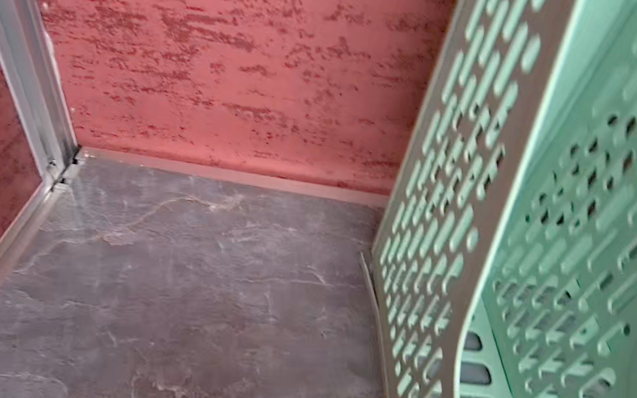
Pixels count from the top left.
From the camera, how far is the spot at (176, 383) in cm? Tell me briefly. Maybe 27.4 centimetres.
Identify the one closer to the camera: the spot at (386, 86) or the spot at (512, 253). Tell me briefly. The spot at (512, 253) is closer to the camera.
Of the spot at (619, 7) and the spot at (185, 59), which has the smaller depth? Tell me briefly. The spot at (619, 7) is closer to the camera.
